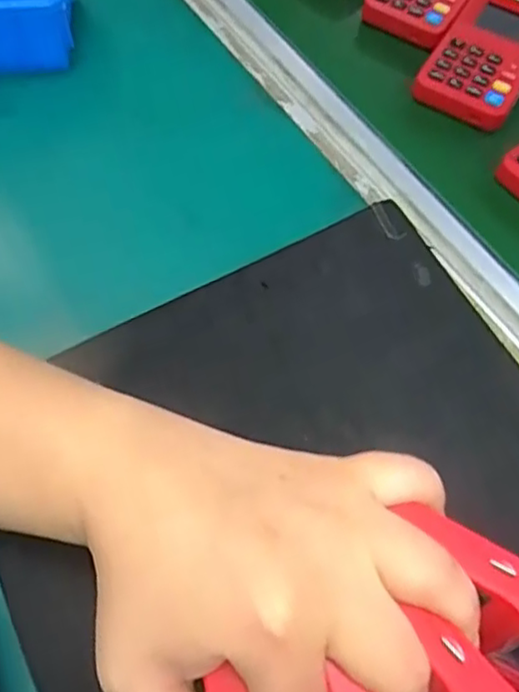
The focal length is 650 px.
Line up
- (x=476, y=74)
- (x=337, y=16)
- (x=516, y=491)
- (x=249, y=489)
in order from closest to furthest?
(x=249, y=489) → (x=516, y=491) → (x=476, y=74) → (x=337, y=16)

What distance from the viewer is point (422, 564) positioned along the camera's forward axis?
0.666 feet

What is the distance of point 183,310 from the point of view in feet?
1.057

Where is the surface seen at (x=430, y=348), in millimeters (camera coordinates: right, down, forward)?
(83, 1, 311)

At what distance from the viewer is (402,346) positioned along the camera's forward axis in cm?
31.1

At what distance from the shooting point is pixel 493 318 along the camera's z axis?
32.8 centimetres

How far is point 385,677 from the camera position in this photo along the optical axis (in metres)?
0.196

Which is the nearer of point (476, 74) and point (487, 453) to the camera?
point (487, 453)

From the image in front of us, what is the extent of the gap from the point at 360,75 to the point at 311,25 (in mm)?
69

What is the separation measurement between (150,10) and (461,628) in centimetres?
43.1

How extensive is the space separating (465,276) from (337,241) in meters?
0.072

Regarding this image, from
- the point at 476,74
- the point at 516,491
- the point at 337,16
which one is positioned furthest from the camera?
the point at 337,16

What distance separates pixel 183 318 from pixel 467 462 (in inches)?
6.05

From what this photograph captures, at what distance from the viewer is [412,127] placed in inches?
16.28

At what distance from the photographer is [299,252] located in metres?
0.332

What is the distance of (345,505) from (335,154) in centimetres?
23.1

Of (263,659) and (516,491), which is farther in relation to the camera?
(516,491)

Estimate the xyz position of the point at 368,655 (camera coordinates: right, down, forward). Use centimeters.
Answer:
(3.2, 9.1, 19.6)

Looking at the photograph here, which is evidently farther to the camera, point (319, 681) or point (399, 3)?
point (399, 3)

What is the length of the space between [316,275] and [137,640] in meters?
0.186

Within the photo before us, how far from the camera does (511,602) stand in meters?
0.213

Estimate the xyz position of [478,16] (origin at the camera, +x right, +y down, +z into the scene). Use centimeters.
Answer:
(14.1, -21.2, 39.7)

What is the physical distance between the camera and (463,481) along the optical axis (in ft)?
1.008
